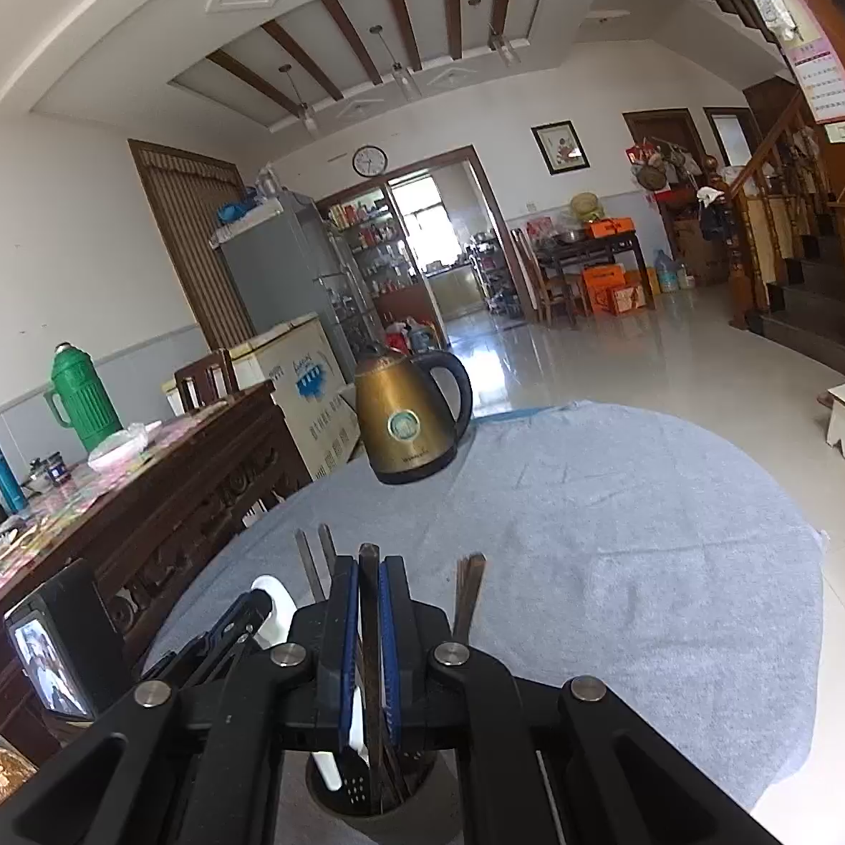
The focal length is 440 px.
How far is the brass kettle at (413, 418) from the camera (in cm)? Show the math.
Physical size ≈ 20.6 cm
Edges: (413, 356), (413, 480)
Size in pixels = 480 - 356 = 124 px
Depth = focal length · physical size / size in pixels = 440 · 20.6 / 124 = 73.1 cm
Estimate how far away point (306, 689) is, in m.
0.073
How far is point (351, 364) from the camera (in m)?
3.002
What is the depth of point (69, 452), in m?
1.497
